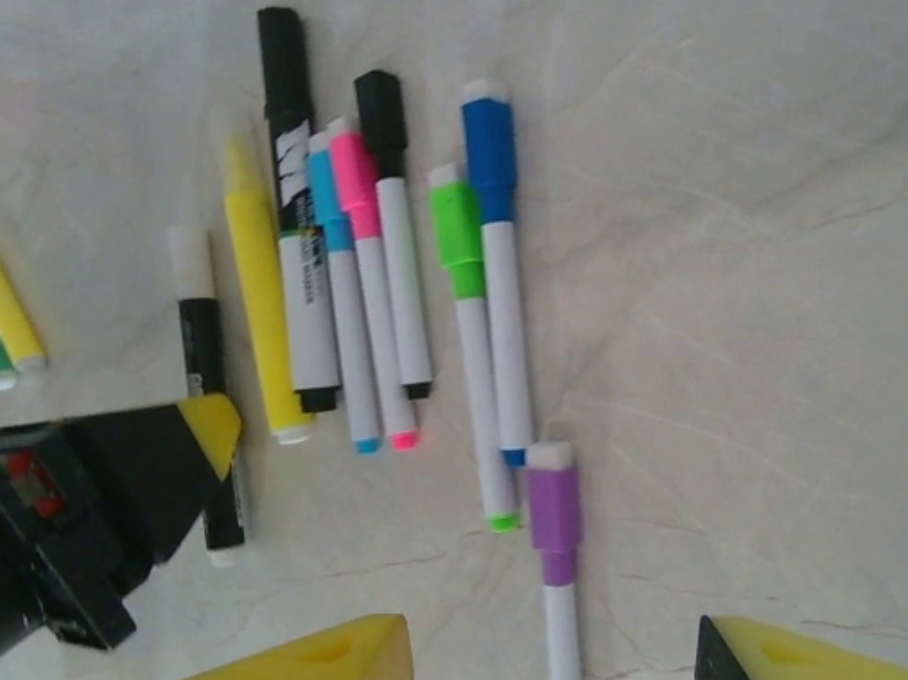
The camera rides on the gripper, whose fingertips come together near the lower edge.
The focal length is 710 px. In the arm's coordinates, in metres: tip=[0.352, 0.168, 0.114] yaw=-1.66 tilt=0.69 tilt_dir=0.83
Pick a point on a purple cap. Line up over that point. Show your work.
Purple cap: at (553, 510)
Spot straight below the gripper: (774, 501)
Error right in the image: about -0.062 m
Error up in the image: about -0.008 m
Image right, in the arm's axes = (cos(yaw), sin(yaw)) = (cos(-1.66), sin(-1.66)) = (-0.089, -0.996)
Image up, in the arm's axes = (-sin(yaw), cos(yaw)) = (0.996, -0.089)
Move = error right * image right + error up * image up = -0.062 * (-0.089, -0.996) + (-0.008) * (0.996, -0.089) = (-0.002, 0.062) m
New position = tip + move = (0.352, 0.168) + (-0.002, 0.062) = (0.350, 0.230) m
Length of the move = sqrt((-0.002)^2 + 0.062^2) = 0.062 m
Lined up before moving (within 0.02 m)? 0.062 >= 0.02, so no
